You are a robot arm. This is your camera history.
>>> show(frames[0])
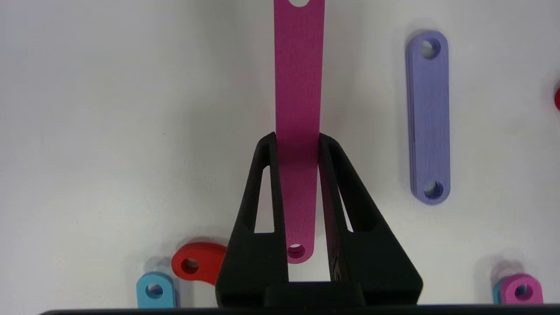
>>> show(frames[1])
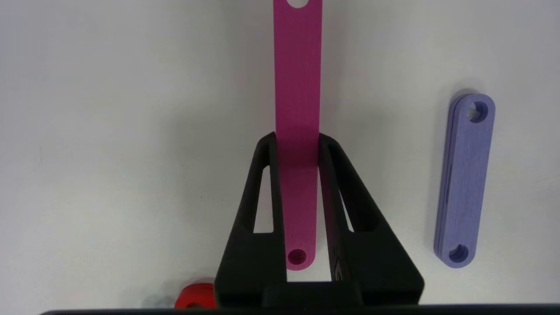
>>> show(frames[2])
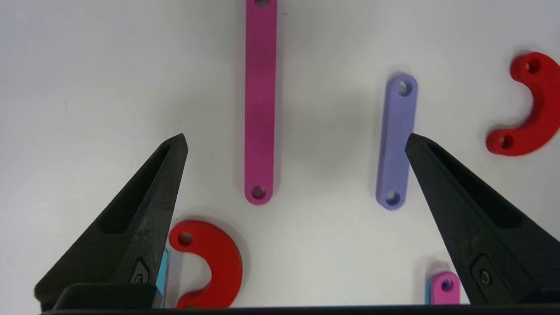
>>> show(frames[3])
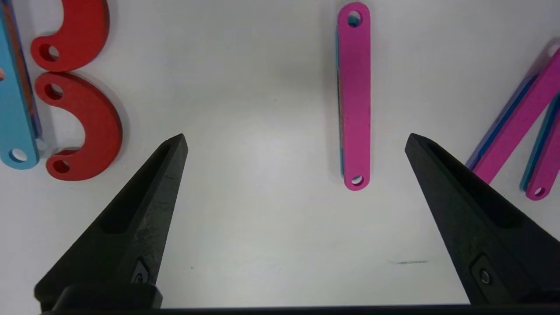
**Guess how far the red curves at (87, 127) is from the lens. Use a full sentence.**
The distance between the lens and the red curves at (87, 127) is 0.177 metres.

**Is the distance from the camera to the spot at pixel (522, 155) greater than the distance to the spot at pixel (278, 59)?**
yep

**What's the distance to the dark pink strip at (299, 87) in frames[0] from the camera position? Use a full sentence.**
From where the picture was taken, the dark pink strip at (299, 87) in frames[0] is about 0.108 metres away.

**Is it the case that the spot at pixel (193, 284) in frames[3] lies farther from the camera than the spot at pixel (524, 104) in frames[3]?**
yep

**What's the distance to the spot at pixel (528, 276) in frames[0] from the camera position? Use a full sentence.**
The camera is separated from the spot at pixel (528, 276) in frames[0] by 0.154 metres.

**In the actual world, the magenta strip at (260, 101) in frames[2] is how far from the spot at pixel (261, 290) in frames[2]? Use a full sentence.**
Taking depth into account, the magenta strip at (260, 101) in frames[2] and the spot at pixel (261, 290) in frames[2] are 0.130 metres apart.

